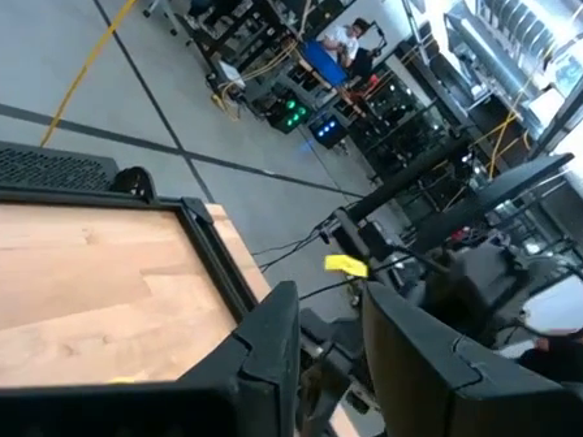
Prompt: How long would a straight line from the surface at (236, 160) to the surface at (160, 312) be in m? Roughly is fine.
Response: approx. 3.1 metres

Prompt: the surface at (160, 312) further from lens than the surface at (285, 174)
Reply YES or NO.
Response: NO

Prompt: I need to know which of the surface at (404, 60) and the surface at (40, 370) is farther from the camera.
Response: the surface at (404, 60)

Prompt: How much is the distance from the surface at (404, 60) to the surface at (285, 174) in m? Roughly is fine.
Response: approx. 2.0 metres

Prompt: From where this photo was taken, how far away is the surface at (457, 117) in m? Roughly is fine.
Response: approx. 4.8 metres

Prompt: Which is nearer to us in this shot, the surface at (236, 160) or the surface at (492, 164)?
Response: the surface at (236, 160)

